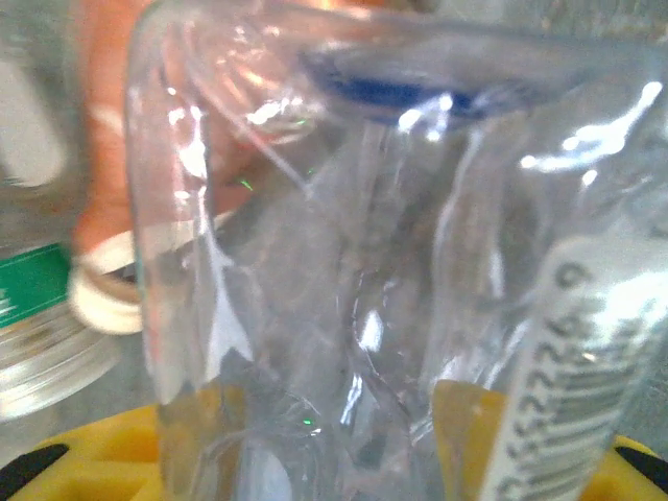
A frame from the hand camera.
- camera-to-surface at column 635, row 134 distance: 0.104 m.
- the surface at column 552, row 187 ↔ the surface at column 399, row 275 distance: 0.052 m.
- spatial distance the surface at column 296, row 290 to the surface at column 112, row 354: 0.070 m.
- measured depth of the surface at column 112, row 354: 0.145 m.
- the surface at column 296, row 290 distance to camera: 0.143 m.
